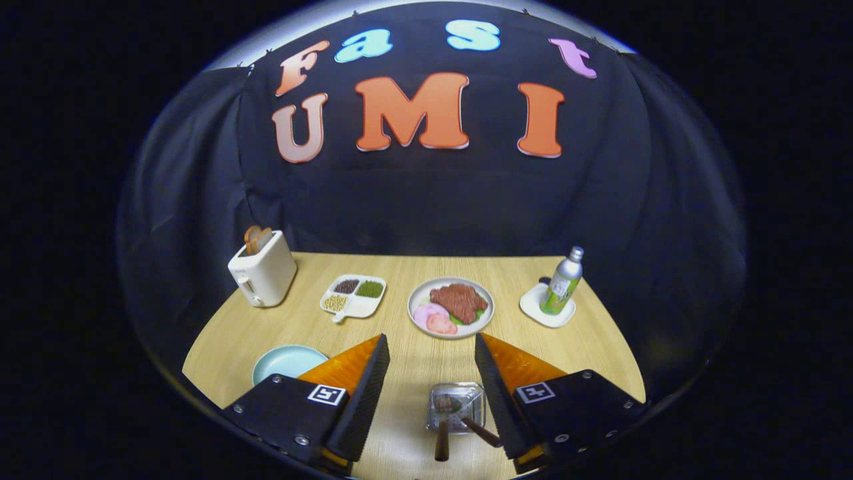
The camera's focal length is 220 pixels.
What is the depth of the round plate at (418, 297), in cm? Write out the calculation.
Actual size ≈ 20.4 cm
Opposite edges: (408, 307), (494, 307)
Apparent size = 494 − 408 = 86 px
Distance = focal length × actual size / apparent size = 220 × 20.4 / 86 = 52.2 cm
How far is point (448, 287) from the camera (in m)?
0.546
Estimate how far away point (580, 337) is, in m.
0.365
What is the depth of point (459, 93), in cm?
46.0
